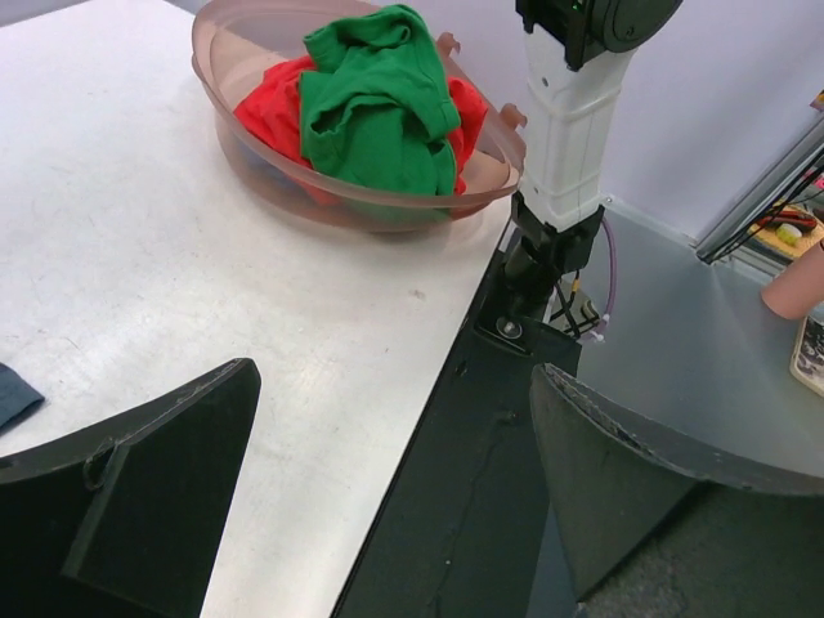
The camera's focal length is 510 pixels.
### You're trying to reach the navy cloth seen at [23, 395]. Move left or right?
left

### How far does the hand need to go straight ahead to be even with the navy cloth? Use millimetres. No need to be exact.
104 mm

